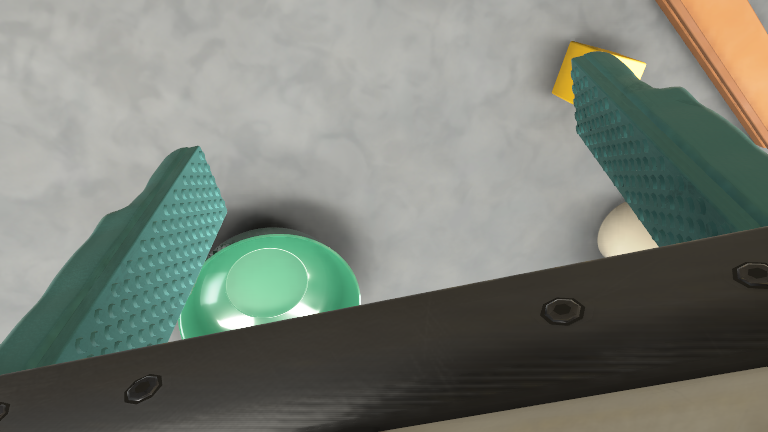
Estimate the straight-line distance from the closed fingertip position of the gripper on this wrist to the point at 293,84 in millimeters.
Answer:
321

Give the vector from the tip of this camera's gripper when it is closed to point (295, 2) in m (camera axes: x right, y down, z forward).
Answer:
(-0.068, -0.137, 0.276)

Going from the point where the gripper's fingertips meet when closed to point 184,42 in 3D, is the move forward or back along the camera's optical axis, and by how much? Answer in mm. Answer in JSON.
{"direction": "forward", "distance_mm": 267}

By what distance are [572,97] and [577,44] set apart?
4.6cm

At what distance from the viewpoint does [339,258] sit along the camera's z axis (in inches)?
19.77

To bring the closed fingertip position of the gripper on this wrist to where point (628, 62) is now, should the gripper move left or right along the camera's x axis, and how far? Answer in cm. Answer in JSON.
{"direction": "right", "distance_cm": 20.0}

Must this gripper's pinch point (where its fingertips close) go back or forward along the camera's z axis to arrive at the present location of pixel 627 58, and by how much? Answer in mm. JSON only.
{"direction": "forward", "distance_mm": 318}

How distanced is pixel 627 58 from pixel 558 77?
0.199ft

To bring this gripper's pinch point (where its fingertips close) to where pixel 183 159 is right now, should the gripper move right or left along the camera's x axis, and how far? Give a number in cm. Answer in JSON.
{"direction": "left", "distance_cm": 5.9}

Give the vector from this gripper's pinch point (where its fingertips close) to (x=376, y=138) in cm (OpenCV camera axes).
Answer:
(-0.8, -4.3, 34.1)

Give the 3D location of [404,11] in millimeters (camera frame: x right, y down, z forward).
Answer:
(16, -162, 485)

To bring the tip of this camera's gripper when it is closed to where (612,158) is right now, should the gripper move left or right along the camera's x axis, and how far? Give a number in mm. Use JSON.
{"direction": "right", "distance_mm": 55}

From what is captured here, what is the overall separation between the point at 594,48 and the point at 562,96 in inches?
1.90

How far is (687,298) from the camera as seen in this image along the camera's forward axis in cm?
6.5

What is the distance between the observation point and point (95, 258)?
0.132 m

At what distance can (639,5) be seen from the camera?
53.7 cm

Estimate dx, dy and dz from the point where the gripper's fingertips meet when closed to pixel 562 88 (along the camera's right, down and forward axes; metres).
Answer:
(0.155, -0.088, 0.350)

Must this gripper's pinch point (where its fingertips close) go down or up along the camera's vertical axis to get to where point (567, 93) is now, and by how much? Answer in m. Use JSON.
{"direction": "up", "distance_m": 0.082}

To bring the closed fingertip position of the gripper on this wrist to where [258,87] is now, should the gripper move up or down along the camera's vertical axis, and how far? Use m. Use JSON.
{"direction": "up", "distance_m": 0.078}

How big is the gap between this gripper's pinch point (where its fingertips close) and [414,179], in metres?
0.369
